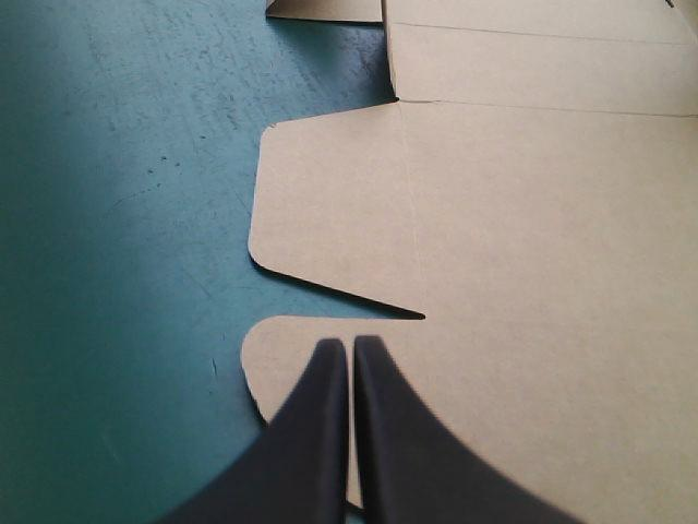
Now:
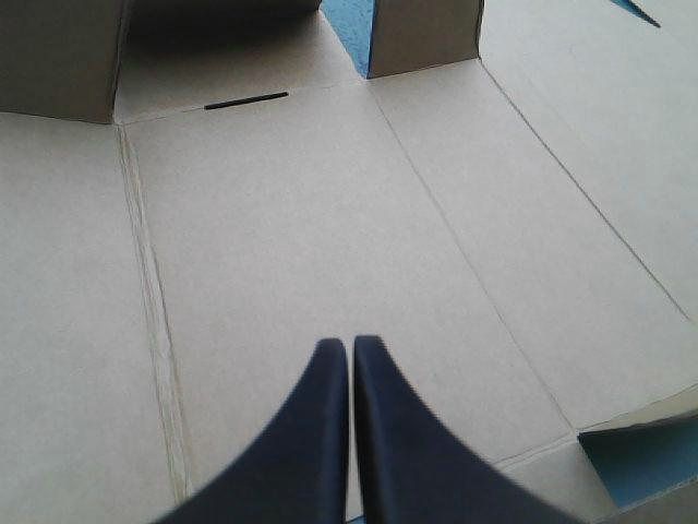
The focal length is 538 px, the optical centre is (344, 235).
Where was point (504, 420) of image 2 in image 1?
[499, 424]
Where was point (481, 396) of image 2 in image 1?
[477, 399]
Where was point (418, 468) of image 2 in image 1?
on the gripper
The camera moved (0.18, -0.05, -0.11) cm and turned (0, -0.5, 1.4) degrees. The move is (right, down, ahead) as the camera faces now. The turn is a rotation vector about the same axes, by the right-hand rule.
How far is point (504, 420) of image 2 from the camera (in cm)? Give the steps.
Same point in image 1: (499, 424)
Lens distortion: small
With the camera's turn undone = (499, 424) rotated by (0, 0.5, -1.4) degrees = (509, 421)
Disparity in x = 509 − 504 = 5 px, too small to triangulate
Depth ≈ 26.1 cm
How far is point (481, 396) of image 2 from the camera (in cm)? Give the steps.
Same point in image 1: (477, 399)
Lens distortion: small
With the camera's turn undone = (477, 399) rotated by (0, 0.5, -1.4) degrees = (486, 396)
Disparity in x = 486 − 481 = 5 px, too small to triangulate
Depth ≈ 26.7 cm
